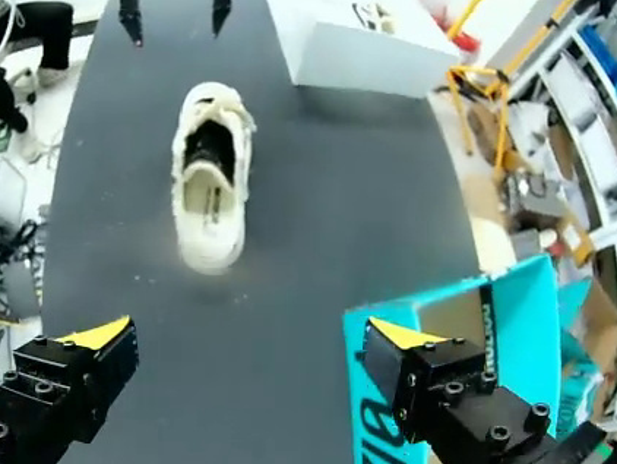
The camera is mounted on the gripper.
Query: Looking at this photo, what's the depth of pixel (81, 400) in mm?
Result: Around 58 millimetres
Query: Report the point-to-point distance between pixel (81, 400) and pixel (353, 199). I need it in mm.
Result: Around 426 millimetres
Query: At what distance from the camera does pixel (353, 199) appear in mm?
Result: Around 454 millimetres
Query: distance from camera to pixel (224, 378) in mm?
Result: Around 326 millimetres
Query: When you look at this picture and think about how far things are from the camera, which would you say is nearer, pixel (203, 365) or pixel (429, 16)?
Result: Pixel (203, 365)
Query: For this image, is the camera closer to pixel (217, 330) or not, when compared with pixel (282, 256)? Answer yes or no.
Result: Yes
